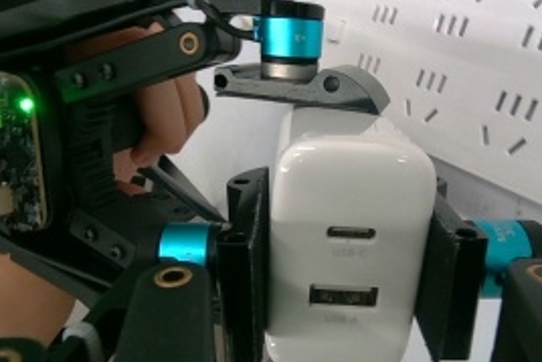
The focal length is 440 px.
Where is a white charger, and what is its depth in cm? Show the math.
Position in the image: (354, 183)
Edge pixels: (272, 237), (423, 252)
Size in pixels = √((423 - 272)² + (252 - 237)²) = 152 px
Physical size ≈ 2.9 cm
Depth = focal length × physical size / size in pixels = 440 × 2.9 / 152 = 8.4 cm
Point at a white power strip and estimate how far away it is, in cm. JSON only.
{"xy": [534, 53], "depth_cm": 16.2}
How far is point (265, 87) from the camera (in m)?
0.105
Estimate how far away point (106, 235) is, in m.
0.132
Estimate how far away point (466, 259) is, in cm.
7.6
